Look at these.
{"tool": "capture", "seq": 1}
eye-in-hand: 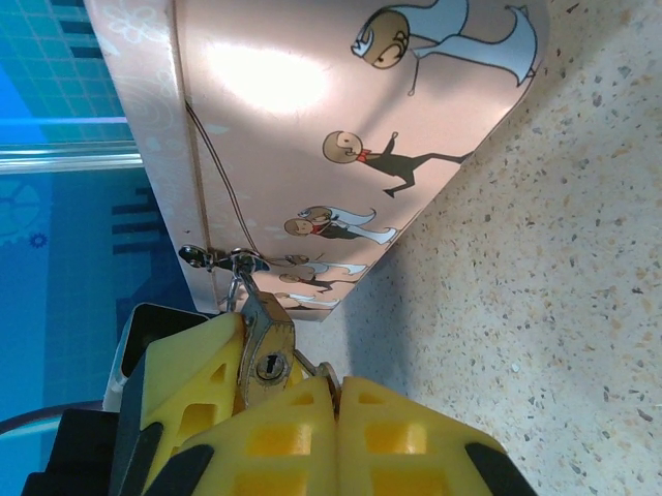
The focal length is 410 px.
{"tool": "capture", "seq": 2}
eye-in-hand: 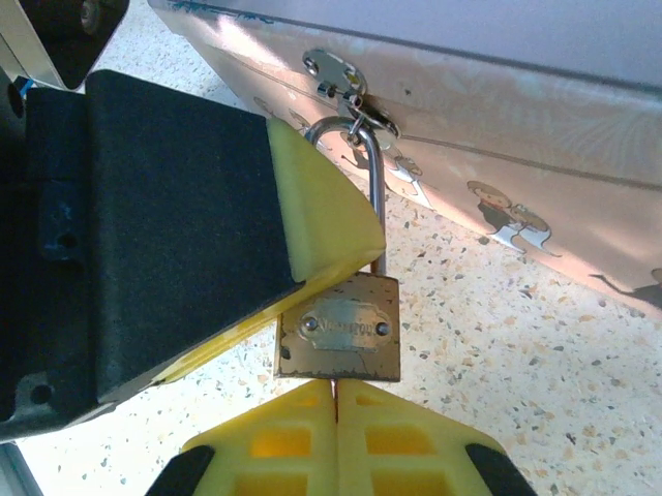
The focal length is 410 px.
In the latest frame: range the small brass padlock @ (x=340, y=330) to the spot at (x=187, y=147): 5.0 centimetres.
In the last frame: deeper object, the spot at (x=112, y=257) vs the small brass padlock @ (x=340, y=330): The small brass padlock @ (x=340, y=330).
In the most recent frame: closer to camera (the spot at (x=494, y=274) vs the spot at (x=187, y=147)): The spot at (x=187, y=147).
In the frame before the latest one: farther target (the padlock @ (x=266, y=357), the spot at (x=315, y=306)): The spot at (x=315, y=306).
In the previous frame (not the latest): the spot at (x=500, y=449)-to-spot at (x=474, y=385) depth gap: 13.2 centimetres.
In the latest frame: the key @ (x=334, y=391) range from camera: 8.5 centimetres.
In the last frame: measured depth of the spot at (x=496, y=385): 12.5 centimetres.
